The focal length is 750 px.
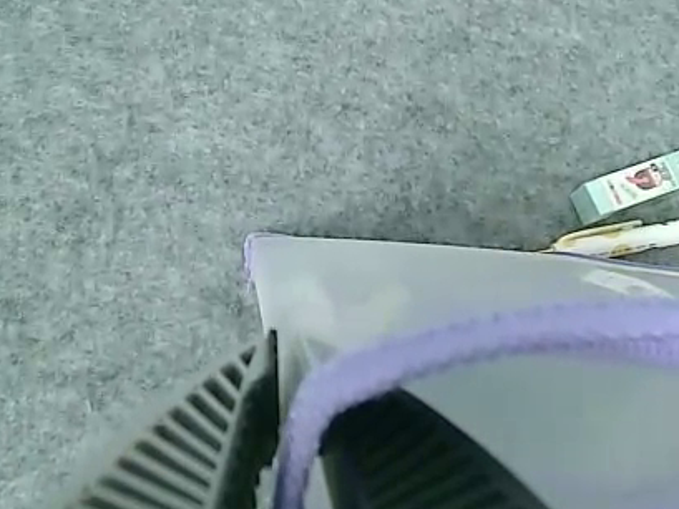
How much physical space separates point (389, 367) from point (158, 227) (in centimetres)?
20.8

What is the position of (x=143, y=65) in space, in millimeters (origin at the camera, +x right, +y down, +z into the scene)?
(-82, -79, 313)

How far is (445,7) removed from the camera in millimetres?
346

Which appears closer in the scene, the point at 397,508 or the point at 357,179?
the point at 397,508

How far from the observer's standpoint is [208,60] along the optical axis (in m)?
0.32

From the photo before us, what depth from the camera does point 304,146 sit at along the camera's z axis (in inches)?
12.42

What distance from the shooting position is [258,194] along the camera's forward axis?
30.6 cm

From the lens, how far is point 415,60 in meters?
0.34

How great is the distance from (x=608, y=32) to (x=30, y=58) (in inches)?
10.30

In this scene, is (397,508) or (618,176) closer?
(397,508)

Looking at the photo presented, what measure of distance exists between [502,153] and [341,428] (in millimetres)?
240

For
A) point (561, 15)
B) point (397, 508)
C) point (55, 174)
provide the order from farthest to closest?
point (561, 15) → point (55, 174) → point (397, 508)

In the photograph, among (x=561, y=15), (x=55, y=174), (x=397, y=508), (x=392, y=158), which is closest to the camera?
(x=397, y=508)

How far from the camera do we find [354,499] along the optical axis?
0.325 ft

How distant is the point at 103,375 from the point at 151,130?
0.328 ft

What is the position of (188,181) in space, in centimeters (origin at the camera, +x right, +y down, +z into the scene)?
(-6.1, -3.0, 30.3)

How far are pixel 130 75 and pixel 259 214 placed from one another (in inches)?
3.16

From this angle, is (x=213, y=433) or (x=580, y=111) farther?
(x=580, y=111)

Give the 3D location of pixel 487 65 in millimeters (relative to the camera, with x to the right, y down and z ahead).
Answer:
(68, -87, 341)

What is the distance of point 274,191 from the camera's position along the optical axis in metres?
0.31

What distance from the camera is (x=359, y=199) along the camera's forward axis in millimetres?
313

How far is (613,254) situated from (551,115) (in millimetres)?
70

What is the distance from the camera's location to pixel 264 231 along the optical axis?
30.2 centimetres
